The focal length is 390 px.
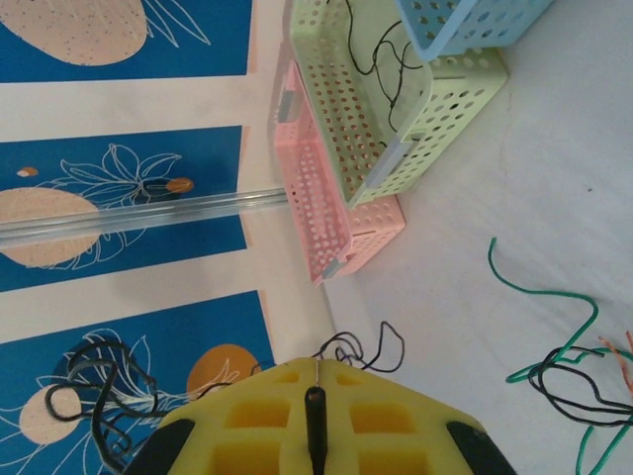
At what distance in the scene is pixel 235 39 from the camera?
0.587 meters

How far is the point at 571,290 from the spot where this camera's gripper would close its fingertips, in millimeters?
275

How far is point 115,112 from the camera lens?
64.8 cm

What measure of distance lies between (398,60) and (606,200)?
277 millimetres

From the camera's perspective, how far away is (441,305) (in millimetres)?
452

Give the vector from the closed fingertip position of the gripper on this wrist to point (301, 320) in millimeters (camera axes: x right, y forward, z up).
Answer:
(-33, 817, -160)

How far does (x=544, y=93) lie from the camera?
285mm

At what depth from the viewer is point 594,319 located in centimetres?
27.5

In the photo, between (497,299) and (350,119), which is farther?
(350,119)

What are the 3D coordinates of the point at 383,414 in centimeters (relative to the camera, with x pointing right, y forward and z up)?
(1.3, 7.2, -3.3)

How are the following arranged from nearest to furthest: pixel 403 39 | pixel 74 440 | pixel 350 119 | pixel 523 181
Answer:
pixel 523 181, pixel 403 39, pixel 350 119, pixel 74 440

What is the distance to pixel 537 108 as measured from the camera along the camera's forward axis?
292 mm

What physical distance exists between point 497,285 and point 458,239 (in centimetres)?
6.3

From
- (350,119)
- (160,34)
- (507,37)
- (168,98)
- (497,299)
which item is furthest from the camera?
(168,98)

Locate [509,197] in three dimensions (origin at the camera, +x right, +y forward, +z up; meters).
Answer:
(0.167, 0.331, 0.034)

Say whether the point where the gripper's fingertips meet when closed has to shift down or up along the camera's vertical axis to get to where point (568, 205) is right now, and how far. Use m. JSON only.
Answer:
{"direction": "up", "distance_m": 0.057}

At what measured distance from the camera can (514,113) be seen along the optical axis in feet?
1.025

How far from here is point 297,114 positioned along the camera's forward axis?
66.0cm

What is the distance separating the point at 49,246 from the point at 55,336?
0.676ft

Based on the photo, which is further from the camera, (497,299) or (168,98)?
(168,98)

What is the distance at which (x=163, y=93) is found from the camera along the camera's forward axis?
640 millimetres

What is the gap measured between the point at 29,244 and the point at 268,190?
1.819 feet

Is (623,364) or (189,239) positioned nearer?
(623,364)

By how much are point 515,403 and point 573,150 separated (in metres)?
0.236

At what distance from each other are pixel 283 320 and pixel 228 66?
0.547 m

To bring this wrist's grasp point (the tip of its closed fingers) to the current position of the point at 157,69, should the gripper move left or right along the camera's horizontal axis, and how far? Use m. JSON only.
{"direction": "left", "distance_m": 0.244}

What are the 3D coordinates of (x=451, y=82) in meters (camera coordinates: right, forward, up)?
(0.102, 0.286, 0.115)
